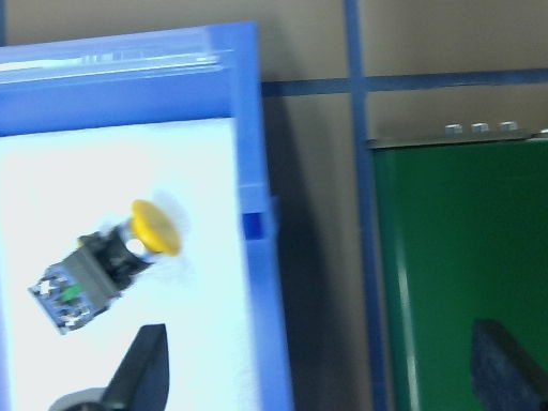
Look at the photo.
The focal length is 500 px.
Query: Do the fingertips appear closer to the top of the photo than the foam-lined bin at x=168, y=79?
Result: No.
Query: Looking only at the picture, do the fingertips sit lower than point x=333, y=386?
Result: No.
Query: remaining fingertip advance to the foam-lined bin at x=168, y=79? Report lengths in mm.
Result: Approx. 113 mm.
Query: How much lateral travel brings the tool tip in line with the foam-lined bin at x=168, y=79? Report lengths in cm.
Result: 7.1 cm to the left, more or less.
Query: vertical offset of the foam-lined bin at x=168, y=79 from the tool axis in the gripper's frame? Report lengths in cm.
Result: It's 8.6 cm up.
